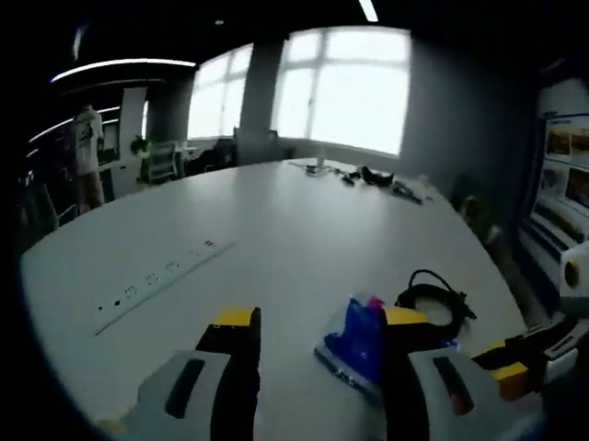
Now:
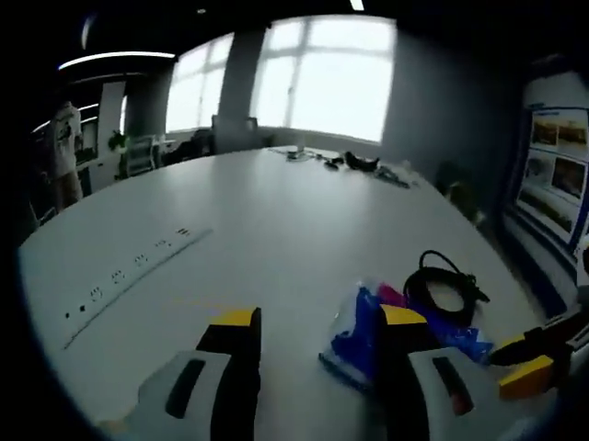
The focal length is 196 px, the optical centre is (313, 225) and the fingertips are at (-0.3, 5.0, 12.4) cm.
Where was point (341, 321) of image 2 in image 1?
[333, 326]
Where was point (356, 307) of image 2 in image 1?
[346, 316]
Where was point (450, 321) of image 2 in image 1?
[438, 332]
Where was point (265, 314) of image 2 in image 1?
[266, 317]
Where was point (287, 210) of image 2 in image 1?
[303, 226]
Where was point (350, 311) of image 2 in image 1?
[341, 319]
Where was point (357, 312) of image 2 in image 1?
[347, 320]
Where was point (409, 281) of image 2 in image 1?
[401, 296]
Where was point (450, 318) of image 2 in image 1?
[438, 330]
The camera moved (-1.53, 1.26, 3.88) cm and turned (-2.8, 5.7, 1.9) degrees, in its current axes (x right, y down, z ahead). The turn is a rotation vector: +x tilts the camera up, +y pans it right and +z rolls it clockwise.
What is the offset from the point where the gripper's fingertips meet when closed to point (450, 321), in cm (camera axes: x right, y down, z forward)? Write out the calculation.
Same point in image 1: (438, 332)
Lens distortion: too large to triangulate
Depth by eye ≈ 14.8 cm
Right of the camera ≈ 14.3 cm
Down from the camera ≈ 10.0 cm
From the fingertips = (right, down, depth) - fingertips = (14.3, 10.0, 14.8) - (-0.3, 5.0, 12.4) = (14.6, 5.0, 2.4) cm
Between the fingers? no
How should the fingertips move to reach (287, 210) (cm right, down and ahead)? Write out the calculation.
Same point in image 1: (303, 226)
Lens distortion: small
Corrected for the turn = (303, 226) rotated by (2.8, -5.7, -1.9) degrees = (283, 217)
Shift in y = 217 - 210 = 7 px, too small to triangulate
Depth by eye ≈ 36.7 cm
Right of the camera = (x - centre x) × depth / focal length = (287 - 313) × 36.7 / 196 = -4.9 cm
Down from the camera = (y - centre y) × depth / focal length = (210 - 225) × 36.7 / 196 = -2.8 cm
From the fingertips = (right, down, depth) - fingertips = (-4.9, -2.8, 36.7) - (-0.3, 5.0, 12.4) = (-4.6, -7.8, 24.3) cm
Between the fingers? no
